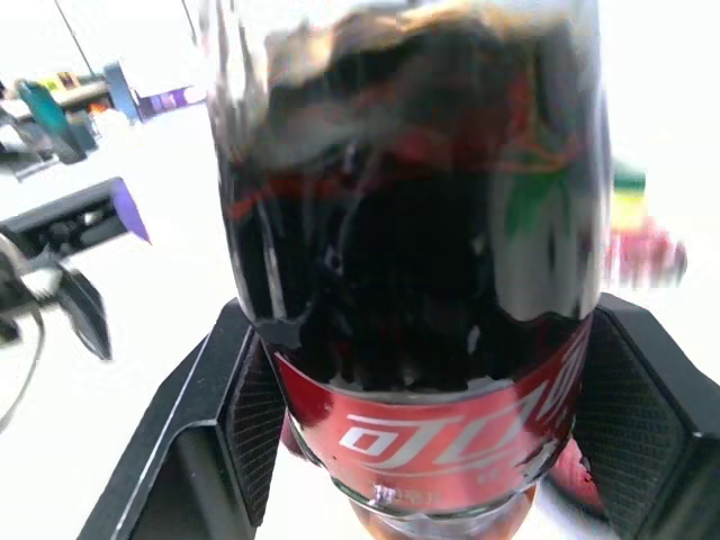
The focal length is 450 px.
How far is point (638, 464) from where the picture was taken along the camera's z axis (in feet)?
0.199

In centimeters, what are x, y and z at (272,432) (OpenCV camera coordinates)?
(-1.3, 2.7, 7.2)

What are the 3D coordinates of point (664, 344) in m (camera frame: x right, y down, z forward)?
(0.045, 0.011, 0.063)

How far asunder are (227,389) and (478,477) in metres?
0.038

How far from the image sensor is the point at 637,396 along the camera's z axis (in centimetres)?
6.1

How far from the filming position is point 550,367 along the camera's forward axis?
6.0 cm

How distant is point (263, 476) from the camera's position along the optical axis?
0.226 feet

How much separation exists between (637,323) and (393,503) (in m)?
0.047

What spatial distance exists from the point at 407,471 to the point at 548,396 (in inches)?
0.89

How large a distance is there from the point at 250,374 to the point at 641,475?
0.056 metres

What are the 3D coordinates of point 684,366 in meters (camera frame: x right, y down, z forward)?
(0.045, 0.013, 0.060)

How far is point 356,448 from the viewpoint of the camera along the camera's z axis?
0.209 feet

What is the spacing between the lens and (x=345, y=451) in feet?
0.213

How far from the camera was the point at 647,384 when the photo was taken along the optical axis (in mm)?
60

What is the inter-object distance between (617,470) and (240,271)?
0.062 m

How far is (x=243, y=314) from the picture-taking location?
0.237ft

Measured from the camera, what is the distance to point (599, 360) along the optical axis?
0.225 feet
